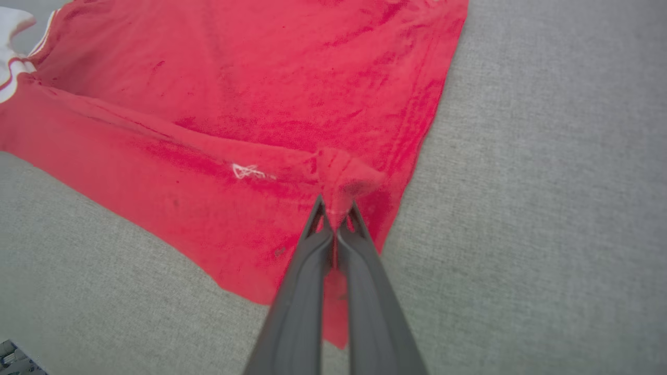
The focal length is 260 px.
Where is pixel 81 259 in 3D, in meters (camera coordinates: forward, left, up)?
(0.172, 0.177, -0.053)

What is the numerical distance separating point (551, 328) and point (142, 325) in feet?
0.741

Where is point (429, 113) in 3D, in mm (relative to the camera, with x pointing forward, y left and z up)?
(156, -60, 44)

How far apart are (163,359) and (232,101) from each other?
0.563 feet

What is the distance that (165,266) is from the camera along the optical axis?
0.520 ft

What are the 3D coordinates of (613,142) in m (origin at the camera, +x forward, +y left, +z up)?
(0.139, -0.164, 0.024)

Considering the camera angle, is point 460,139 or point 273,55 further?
point 273,55

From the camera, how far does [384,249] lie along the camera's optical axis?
138mm

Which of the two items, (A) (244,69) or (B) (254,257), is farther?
(A) (244,69)

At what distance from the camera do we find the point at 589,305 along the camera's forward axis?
116mm

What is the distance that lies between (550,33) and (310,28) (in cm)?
17.7

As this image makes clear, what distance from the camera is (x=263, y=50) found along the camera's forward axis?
20.1cm

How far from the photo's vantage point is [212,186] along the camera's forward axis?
0.168 metres

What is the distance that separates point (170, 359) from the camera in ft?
0.476

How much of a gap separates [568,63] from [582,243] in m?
0.121

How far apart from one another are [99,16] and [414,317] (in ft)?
1.334

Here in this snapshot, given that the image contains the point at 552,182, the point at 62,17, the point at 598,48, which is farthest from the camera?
the point at 62,17

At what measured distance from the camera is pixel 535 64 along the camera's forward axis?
0.164m

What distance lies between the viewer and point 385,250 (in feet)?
0.450

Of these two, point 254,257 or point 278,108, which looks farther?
point 278,108

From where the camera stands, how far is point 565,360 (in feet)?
0.364

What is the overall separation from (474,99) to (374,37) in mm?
86

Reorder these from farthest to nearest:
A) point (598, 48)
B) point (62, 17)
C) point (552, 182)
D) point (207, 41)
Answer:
point (62, 17) > point (207, 41) > point (598, 48) > point (552, 182)
